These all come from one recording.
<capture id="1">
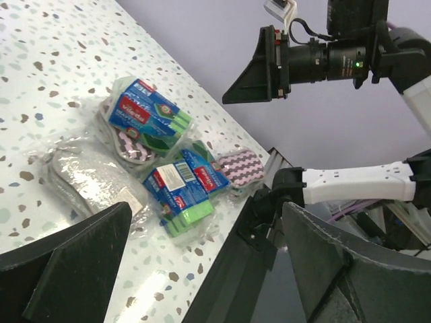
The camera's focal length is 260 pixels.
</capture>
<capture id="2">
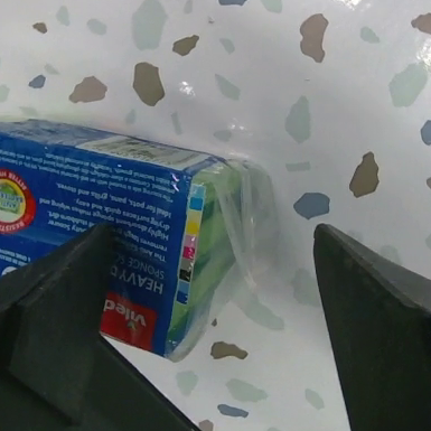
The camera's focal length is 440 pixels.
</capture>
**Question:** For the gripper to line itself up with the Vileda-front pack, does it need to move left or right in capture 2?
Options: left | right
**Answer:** left

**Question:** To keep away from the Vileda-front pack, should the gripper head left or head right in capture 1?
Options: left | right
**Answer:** right

